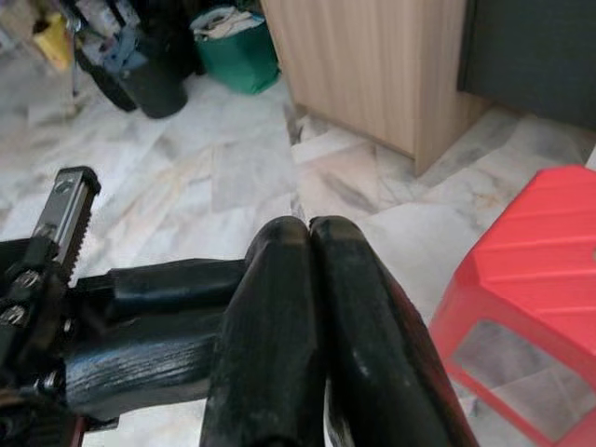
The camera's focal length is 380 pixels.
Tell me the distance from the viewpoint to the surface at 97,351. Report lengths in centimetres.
Approximately 9.6 cm.
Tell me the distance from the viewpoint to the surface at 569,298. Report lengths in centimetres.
Approximately 45.2 cm.
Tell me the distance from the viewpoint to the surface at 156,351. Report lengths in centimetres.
Approximately 9.2 cm.
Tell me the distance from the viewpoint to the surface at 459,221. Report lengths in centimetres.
Approximately 106.0 cm.
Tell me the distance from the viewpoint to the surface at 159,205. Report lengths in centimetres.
Approximately 141.7 cm.
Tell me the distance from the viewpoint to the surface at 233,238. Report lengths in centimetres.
Approximately 122.5 cm.
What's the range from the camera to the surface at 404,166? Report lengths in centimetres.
Looks like 123.0 cm.
